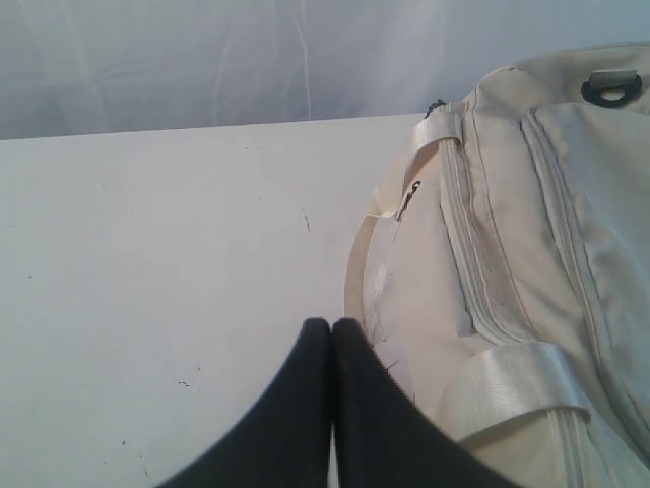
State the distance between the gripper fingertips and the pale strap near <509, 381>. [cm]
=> 16.8 centimetres.
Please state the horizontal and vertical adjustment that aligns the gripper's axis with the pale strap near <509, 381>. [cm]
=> 9.1 centimetres right; 9.2 centimetres down.
